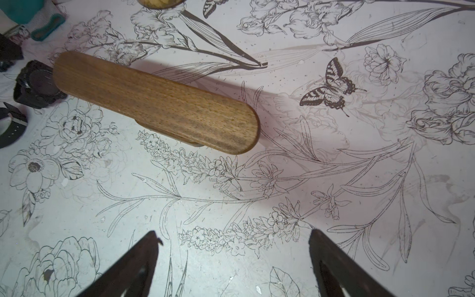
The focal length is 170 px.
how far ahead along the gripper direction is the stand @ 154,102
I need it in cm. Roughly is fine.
I'd say 11 cm.
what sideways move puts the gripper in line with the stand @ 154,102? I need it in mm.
84 mm left to line up with the stand @ 154,102.
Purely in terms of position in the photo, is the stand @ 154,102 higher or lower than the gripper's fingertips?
In the photo, the stand @ 154,102 appears higher than the gripper's fingertips.
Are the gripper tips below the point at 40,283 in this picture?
No.
